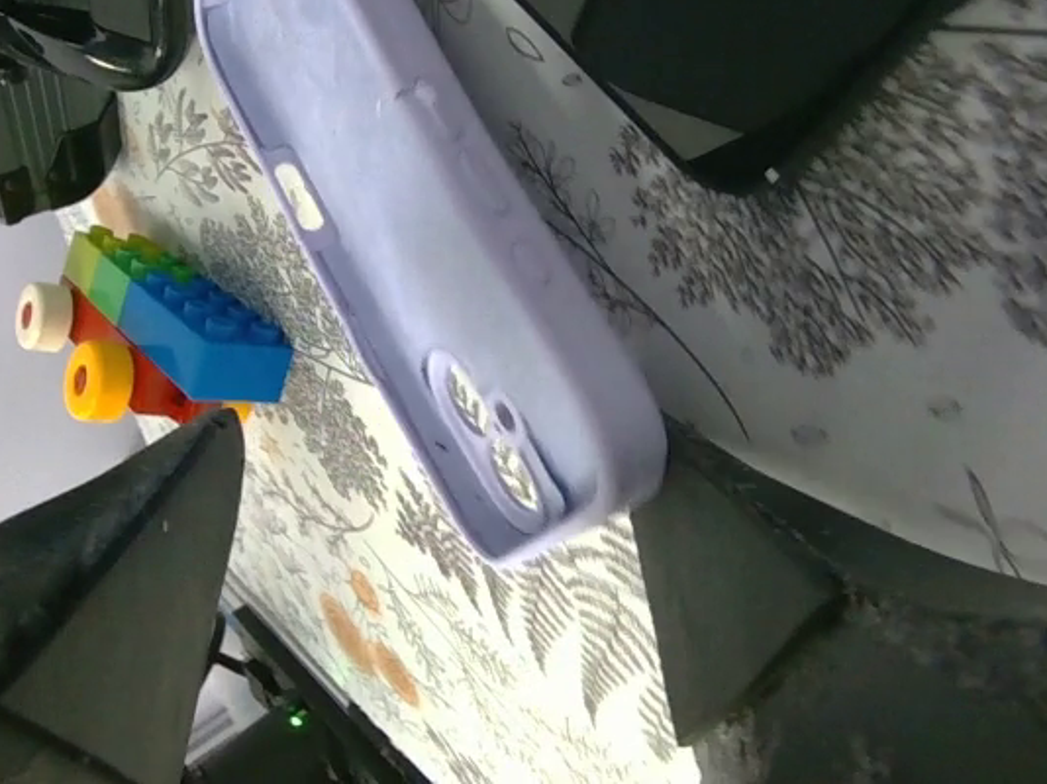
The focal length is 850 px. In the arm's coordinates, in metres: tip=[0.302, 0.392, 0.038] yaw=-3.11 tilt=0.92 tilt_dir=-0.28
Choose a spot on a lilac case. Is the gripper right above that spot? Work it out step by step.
Lilac case: pixel (510, 383)
Where the gripper would land: (479, 400)
Offset right in the picture: about 0.009 m
Offset up in the picture: about 0.012 m
Picture right, in the arm's axes = (cos(yaw), sin(yaw)) = (cos(-3.11), sin(-3.11)) = (-1.000, -0.032)
Picture up, in the arm's axes = (-sin(yaw), cos(yaw)) = (0.032, -1.000)
Move = offset right * picture right + offset up * picture up = 0.009 * (-1.000, -0.032) + 0.012 * (0.032, -1.000) = (-0.009, -0.012) m
Goal = tip + move = (0.302, 0.392) + (-0.009, -0.012) = (0.293, 0.380) m
Length of the move = sqrt((-0.009)^2 + (-0.012)^2) = 0.015 m
Lined up (within 0.02 m)? 0.015 < 0.02, so yes
